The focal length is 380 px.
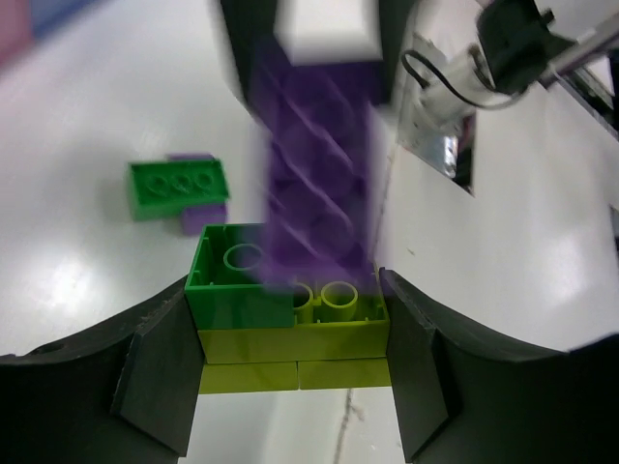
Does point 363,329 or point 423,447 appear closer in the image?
point 423,447

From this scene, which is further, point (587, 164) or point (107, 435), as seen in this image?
point (587, 164)

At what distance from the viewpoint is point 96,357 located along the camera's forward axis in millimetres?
69

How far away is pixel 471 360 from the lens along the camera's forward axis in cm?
6.4

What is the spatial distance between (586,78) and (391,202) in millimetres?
773

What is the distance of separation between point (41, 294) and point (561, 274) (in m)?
0.611

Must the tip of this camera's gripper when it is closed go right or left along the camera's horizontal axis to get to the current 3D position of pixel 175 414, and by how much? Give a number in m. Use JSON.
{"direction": "left", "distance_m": 0.032}

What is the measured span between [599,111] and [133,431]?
106.4 cm

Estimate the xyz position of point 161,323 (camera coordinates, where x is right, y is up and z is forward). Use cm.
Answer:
(-3.8, -2.3, 9.5)

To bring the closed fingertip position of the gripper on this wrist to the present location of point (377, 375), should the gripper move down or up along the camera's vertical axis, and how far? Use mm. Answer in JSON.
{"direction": "down", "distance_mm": 34}

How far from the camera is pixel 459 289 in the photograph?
16.41 inches

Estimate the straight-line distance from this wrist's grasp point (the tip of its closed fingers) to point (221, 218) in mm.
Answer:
147

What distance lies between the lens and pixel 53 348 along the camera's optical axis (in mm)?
76

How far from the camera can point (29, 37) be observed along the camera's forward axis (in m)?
0.257

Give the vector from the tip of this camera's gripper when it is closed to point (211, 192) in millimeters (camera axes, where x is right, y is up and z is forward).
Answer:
(-66, 47, 120)

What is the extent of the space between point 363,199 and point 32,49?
0.293 metres

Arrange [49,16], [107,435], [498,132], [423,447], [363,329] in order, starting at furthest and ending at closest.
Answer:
[498,132]
[49,16]
[363,329]
[423,447]
[107,435]

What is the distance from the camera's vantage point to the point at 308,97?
102mm

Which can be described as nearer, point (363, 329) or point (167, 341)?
point (167, 341)

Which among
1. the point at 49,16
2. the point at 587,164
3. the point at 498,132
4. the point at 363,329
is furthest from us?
the point at 587,164

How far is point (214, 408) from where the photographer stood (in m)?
0.256

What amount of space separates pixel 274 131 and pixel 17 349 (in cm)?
21.4

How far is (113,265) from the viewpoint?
250mm

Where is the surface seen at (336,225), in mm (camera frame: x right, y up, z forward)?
(5, 2, 91)

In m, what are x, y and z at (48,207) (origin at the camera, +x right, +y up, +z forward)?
(-0.169, 0.016, 0.240)

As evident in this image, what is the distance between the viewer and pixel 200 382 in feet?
0.425

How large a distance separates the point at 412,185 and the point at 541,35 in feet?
0.588
